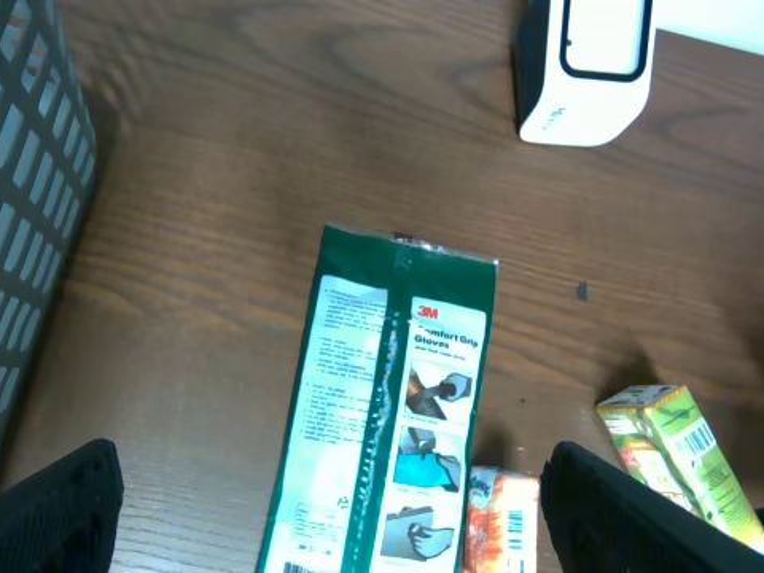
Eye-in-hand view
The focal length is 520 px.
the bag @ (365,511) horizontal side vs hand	right
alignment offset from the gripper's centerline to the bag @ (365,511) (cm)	2.5 to the right and 21.5 down
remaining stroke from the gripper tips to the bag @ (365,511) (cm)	17.3
